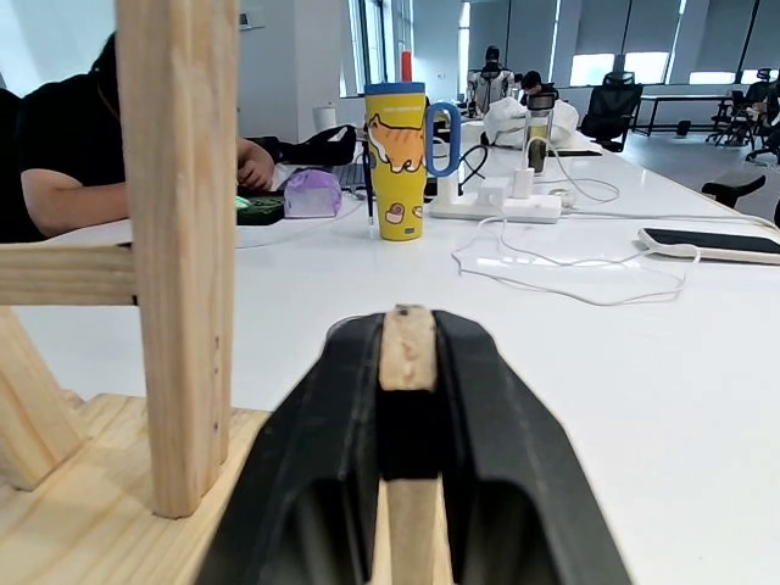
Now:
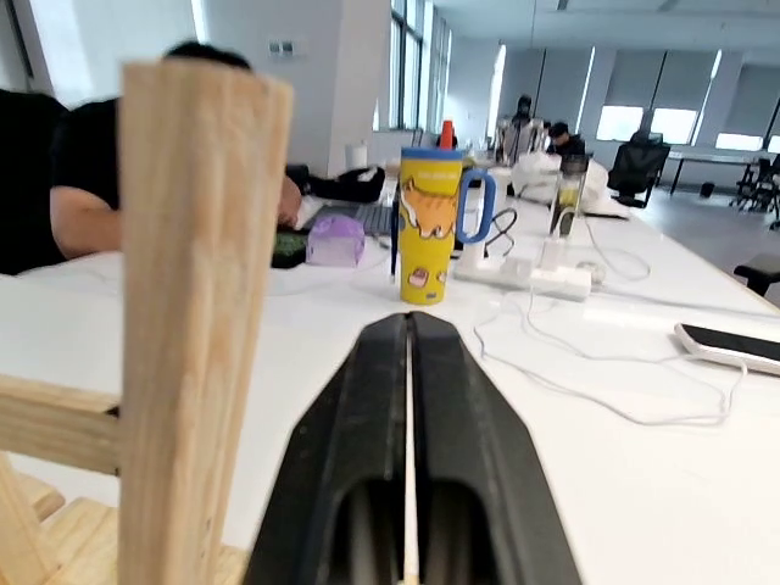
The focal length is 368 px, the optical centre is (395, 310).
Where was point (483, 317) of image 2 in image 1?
[460, 245]
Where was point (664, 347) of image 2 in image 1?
[628, 250]
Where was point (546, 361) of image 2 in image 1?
[518, 270]
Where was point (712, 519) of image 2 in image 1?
[663, 362]
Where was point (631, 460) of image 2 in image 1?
[593, 330]
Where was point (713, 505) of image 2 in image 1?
[665, 353]
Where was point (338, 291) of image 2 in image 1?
[319, 238]
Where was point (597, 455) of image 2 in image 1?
[562, 329]
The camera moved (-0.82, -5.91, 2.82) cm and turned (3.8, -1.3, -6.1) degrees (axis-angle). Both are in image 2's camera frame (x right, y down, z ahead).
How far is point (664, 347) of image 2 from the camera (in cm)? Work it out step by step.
In image 1: (628, 250)
Lens distortion: small
Without the rotation = (628, 250) rotated by (-3.8, 1.3, 6.1) degrees = (642, 300)
Shift in y = 300 − 347 = -47 px
Pixels from centre = 300 − 310 = -10 px
Depth = (focal length × move down − pixels from centre × move ahead) ÷ shift = (368 × (-5.91) − (-10) × 2.82) ÷ (-47) = (-2174.88 − (-28.2)) ÷ (-47) = -2146.68 ÷ (-47) = 45.7 cm
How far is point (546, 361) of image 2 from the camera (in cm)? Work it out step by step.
In image 1: (518, 270)
Lens distortion: small
Without the rotation = (518, 270) rotated by (-3.8, 1.3, 6.1) degrees = (529, 308)
Shift in y = 308 − 361 = -53 px
Pixels from centre = 308 − 310 = -2 px
Depth = (focal length × move down − pixels from centre × move ahead) ÷ shift = (368 × (-5.91) − (-2) × 2.82) ÷ (-53) = (-2174.88 − (-5.64)) ÷ (-53) = -2169.24 ÷ (-53) = 40.9 cm
